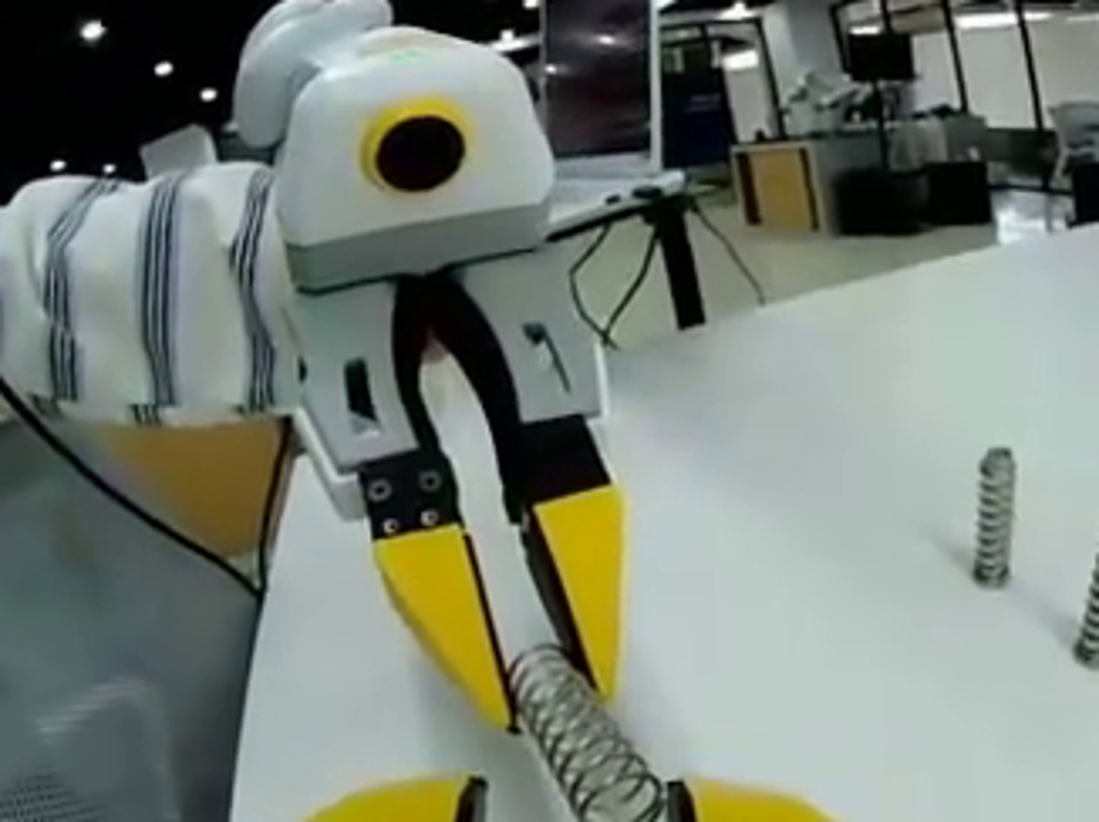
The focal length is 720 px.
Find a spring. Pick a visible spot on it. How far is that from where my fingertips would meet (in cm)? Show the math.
Where the fingertips would meet: pixel (583, 799), depth ~ 12.5 cm
Spring: pixel (591, 742), depth ~ 12.6 cm
Forward = object depth - fingertip depth = 12.6 - 12.5 = 0.1 cm
Right of the fingertips ~ 0.2 cm
Down from the fingertips ~ -1.2 cm
Total distance = sqrt(forward**2 + right**2 + down**2) = sqrt(0.1**2 + 0.2**2 + (-1.2)**2) = 1.2 cm
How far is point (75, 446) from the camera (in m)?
0.321
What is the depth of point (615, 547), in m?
0.159
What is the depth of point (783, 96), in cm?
551.9
